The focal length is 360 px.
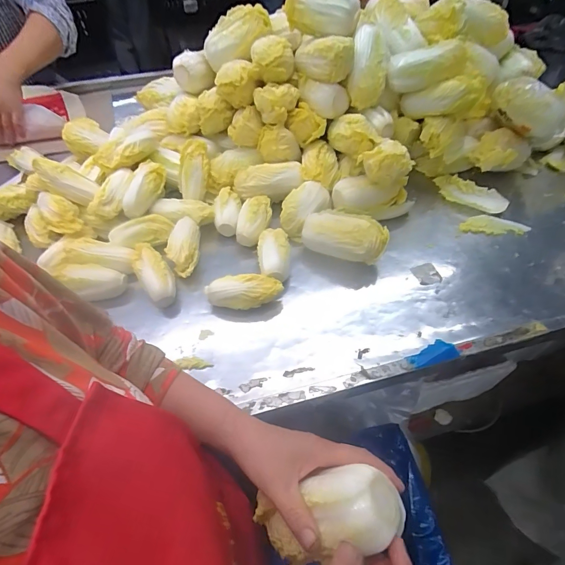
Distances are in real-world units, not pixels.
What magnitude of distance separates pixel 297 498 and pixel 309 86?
713 millimetres

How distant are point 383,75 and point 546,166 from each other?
0.43m

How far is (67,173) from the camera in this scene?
0.66 meters

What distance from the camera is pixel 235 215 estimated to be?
2.165ft

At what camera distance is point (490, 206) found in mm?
718

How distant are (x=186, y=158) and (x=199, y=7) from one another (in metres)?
1.64

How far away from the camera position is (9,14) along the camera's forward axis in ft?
3.33

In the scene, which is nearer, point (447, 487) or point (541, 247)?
point (541, 247)

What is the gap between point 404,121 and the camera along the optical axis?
2.459 feet

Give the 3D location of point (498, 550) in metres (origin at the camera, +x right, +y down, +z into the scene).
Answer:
(0.625, 0.779, 0.969)

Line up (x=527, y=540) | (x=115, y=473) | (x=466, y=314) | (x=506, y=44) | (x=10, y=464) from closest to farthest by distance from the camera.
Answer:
(x=10, y=464) → (x=115, y=473) → (x=466, y=314) → (x=506, y=44) → (x=527, y=540)

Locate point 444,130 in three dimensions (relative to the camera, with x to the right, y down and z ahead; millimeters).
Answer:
(304, -278, 711)

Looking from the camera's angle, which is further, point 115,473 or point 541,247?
point 541,247

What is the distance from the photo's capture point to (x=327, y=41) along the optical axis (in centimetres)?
69.3

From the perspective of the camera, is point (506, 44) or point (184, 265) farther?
point (506, 44)

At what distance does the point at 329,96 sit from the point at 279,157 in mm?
144

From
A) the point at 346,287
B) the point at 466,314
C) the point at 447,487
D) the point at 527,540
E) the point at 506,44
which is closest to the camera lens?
the point at 466,314

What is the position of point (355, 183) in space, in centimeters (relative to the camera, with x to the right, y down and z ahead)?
(13.6, -18.0, 70.1)

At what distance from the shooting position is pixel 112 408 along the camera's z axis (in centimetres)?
21.1

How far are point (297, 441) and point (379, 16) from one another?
0.80 meters

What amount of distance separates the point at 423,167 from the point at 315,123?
25.5 centimetres

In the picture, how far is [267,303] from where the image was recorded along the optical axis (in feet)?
1.95

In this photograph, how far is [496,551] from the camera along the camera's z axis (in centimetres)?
97.1
